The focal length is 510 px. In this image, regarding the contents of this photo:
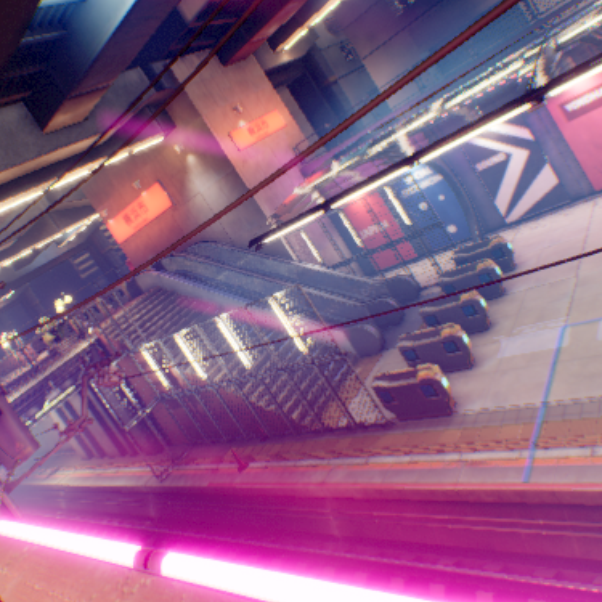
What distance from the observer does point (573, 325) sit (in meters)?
14.9

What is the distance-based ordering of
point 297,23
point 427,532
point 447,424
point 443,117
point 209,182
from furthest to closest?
point 297,23 → point 209,182 → point 443,117 → point 447,424 → point 427,532

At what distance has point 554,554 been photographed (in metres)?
11.2

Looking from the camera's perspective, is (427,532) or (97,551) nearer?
(97,551)

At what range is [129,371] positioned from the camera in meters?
22.5

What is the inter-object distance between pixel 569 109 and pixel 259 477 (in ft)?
57.7

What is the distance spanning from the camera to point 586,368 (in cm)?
1313

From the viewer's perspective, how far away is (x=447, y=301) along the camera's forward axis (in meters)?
17.6

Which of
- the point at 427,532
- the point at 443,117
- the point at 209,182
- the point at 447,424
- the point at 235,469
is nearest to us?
the point at 427,532

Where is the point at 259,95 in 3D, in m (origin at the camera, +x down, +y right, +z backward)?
(-11.34, -2.33, -27.07)

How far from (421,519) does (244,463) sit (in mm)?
6967

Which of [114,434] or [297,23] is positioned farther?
[297,23]

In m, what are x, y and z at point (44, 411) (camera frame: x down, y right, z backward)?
(5.02, -11.83, -23.01)

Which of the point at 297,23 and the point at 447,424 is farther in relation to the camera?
the point at 297,23

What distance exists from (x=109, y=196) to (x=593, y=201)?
25049 mm

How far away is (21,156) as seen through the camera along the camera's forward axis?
56.4 feet

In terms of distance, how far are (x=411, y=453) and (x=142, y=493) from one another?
13367 millimetres

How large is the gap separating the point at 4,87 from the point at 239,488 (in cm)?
1572

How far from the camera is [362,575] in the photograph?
1298cm

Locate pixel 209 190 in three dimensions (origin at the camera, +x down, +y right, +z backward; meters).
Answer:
(-5.82, -4.82, -25.90)

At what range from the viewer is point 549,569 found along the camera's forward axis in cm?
1088

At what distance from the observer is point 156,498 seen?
2140 centimetres

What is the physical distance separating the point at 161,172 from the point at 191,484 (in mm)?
16132
